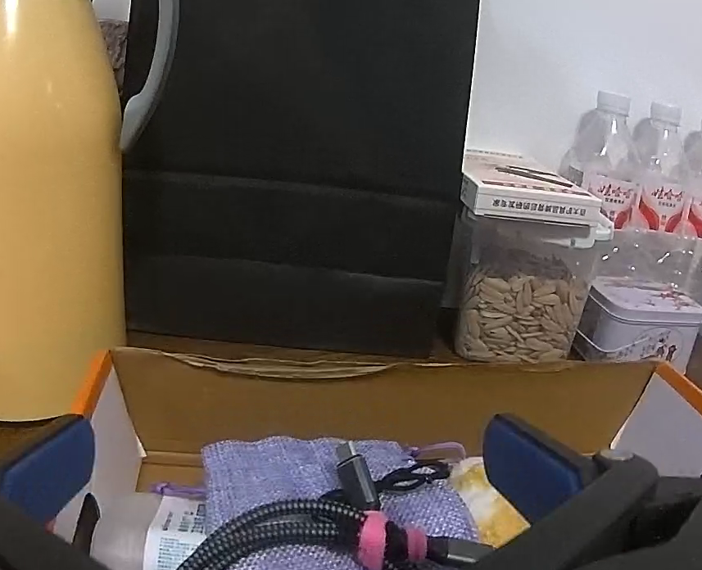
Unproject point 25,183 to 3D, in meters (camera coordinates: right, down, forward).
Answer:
(-0.168, -0.053, 0.284)

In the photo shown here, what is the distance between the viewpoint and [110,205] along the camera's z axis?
1.108 ft

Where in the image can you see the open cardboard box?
(376,401)

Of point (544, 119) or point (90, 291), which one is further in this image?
point (544, 119)

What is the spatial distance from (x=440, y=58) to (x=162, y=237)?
9.52 inches

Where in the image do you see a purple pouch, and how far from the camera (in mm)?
[269,474], 227 mm

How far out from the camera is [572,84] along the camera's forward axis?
0.528 meters

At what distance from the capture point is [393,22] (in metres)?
0.398

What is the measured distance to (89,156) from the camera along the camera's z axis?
0.308 metres

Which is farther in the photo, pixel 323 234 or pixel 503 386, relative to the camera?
pixel 323 234

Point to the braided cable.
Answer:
[294,531]

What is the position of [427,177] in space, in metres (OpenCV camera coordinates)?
(0.056, -0.077, 0.433)

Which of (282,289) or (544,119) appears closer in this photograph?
(282,289)

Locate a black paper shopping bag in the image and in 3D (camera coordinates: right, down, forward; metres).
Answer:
(302, 130), at (-0.033, -0.110, 0.425)

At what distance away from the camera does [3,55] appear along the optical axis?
26.3cm

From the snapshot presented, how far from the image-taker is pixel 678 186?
0.517 meters

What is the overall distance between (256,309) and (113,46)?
23.1 centimetres

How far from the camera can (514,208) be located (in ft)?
1.317

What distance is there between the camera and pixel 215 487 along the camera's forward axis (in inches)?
8.68

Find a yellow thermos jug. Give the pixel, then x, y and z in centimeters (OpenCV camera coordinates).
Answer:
(16,212), at (-17.5, -3.8, 28.6)

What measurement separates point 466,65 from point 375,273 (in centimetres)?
16.6

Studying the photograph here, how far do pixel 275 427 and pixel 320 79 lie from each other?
24.1 cm
